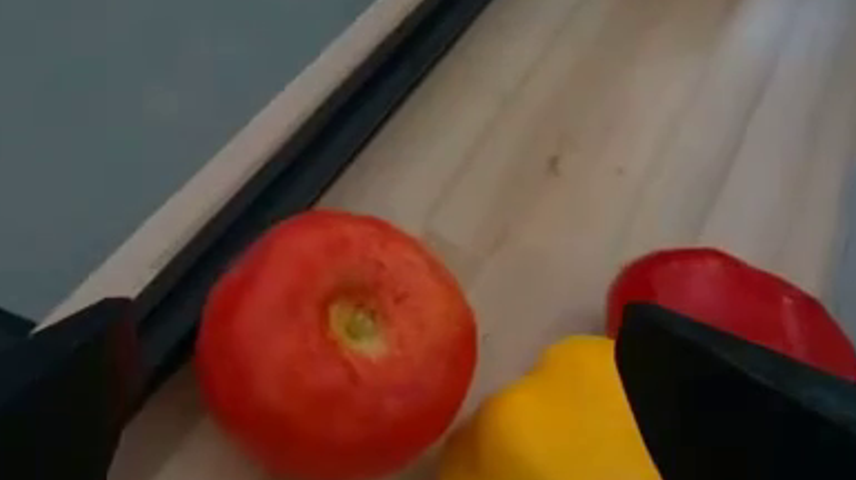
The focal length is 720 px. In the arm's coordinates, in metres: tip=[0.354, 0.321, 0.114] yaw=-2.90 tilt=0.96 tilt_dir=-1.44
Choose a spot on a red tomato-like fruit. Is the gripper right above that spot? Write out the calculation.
Red tomato-like fruit: at (336, 341)
Where the gripper would land: (326, 462)
Error right in the image: about -0.001 m
Error up in the image: about 0.023 m
Image right, in the arm's axes = (cos(yaw), sin(yaw)) = (cos(-2.90), sin(-2.90)) = (-0.971, -0.239)
Image up, in the arm's axes = (-sin(yaw), cos(yaw)) = (0.239, -0.971)
Move = error right * image right + error up * image up = -0.001 * (-0.971, -0.239) + 0.023 * (0.239, -0.971) = (0.006, -0.022) m
Goal = tip + move = (0.354, 0.321) + (0.006, -0.022) = (0.360, 0.299) m
Length of the move = sqrt(0.006^2 + (-0.022)^2) = 0.023 m
Lined up (within 0.02 m)? 0.023 >= 0.02, so no
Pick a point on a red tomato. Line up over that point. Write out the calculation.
Red tomato: at (712, 287)
Where the gripper would land: (326, 462)
Error right in the image: about 0.114 m
Error up in the image: about 0.054 m
Image right, in the arm's axes = (cos(yaw), sin(yaw)) = (cos(-2.90), sin(-2.90)) = (-0.971, -0.239)
Image up, in the arm's axes = (-sin(yaw), cos(yaw)) = (0.239, -0.971)
Move = error right * image right + error up * image up = 0.114 * (-0.971, -0.239) + 0.054 * (0.239, -0.971) = (-0.098, -0.080) m
Goal = tip + move = (0.354, 0.321) + (-0.098, -0.080) = (0.256, 0.241) m
Length of the move = sqrt((-0.098)^2 + (-0.080)^2) = 0.127 m
Lined up to begin with (within 0.02 m)? 0.127 >= 0.02, so no
